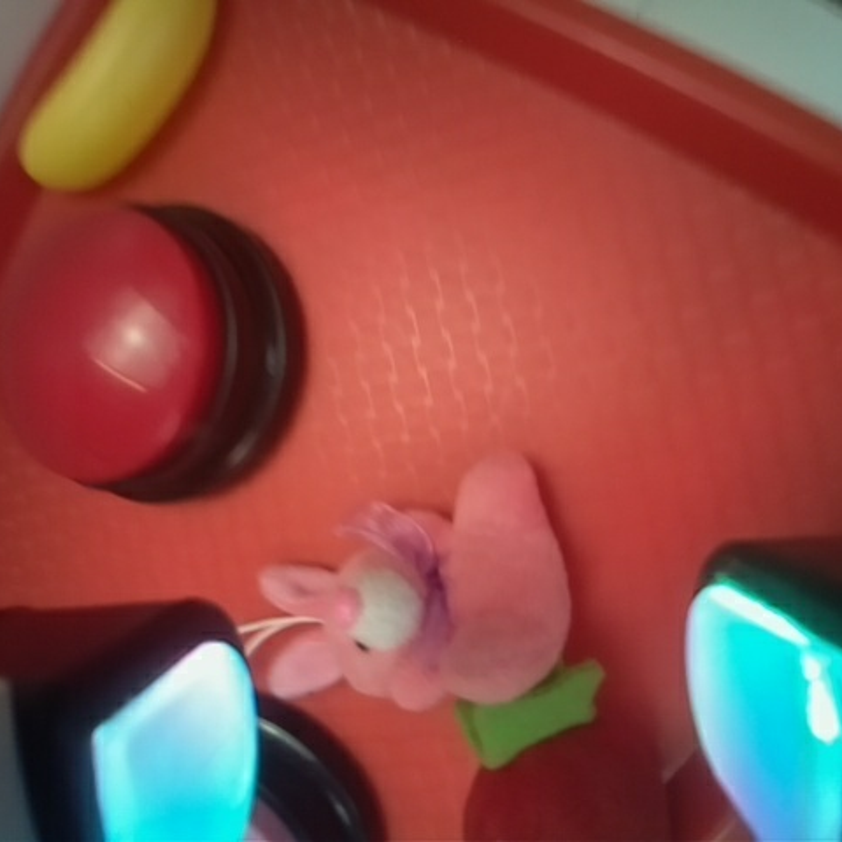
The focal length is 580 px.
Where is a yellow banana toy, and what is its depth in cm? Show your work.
Location: (113, 97)
Endpoints: (75, 55), (166, 118)
Size in pixels = sqrt((166 - 75)^2 + (118 - 55)^2) = 111 px
True size ≈ 3.1 cm
Distance = focal length * true size / size in pixels = 580 * 3.1 / 111 = 16.2 cm
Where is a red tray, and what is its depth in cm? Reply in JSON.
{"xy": [569, 246], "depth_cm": 14.8}
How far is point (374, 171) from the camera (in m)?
0.160
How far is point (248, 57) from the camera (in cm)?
16.9
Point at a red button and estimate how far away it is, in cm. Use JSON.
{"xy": [113, 325], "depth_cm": 13.1}
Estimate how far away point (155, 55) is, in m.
0.156
